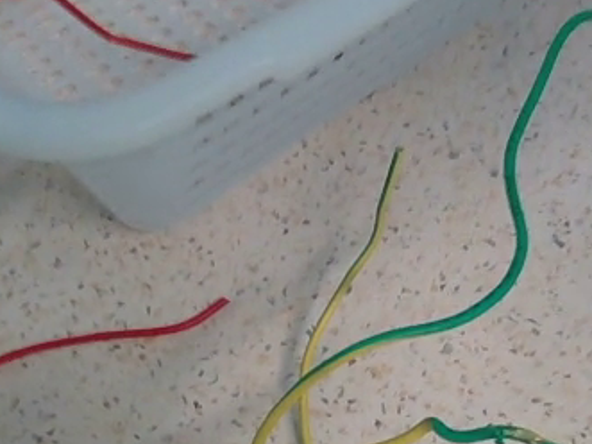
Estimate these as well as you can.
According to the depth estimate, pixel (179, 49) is 292 mm from the camera.
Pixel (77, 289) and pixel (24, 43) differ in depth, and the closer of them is pixel (77, 289).
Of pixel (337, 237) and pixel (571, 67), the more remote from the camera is pixel (571, 67).
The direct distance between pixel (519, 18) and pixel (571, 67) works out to 34 mm.
